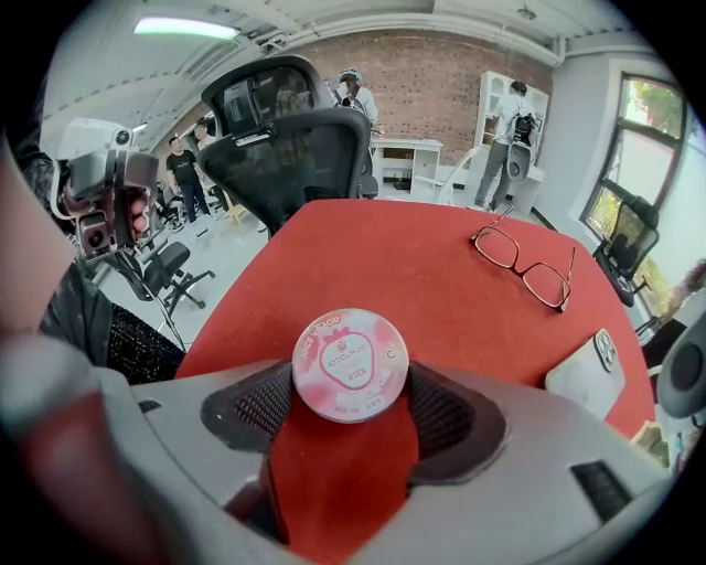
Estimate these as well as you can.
What's the distance from my viewpoint to the pink tin seen at x=350, y=360?
A. 3.4 inches B. 1.7 inches
A. 3.4 inches
Estimate the distance from the camera to the spot at x=415, y=315.
A. 10.6 inches B. 2.5 inches C. 5.1 inches
C. 5.1 inches
The spot at x=228, y=358: less than 8 inches from camera?
A. No B. Yes
B. Yes
camera to the spot at x=300, y=309 distance pls
A. 5.7 inches B. 10.3 inches
A. 5.7 inches
The spot at x=328, y=427 is how far from the camera?
A. 6.2 inches B. 3.3 inches
B. 3.3 inches
what depth is the spot at x=232, y=181 at
A. 10.0 inches B. 17.0 inches
B. 17.0 inches
which one is more distant the spot at x=335, y=172 or the spot at x=210, y=226
A. the spot at x=335, y=172 B. the spot at x=210, y=226
B. the spot at x=210, y=226
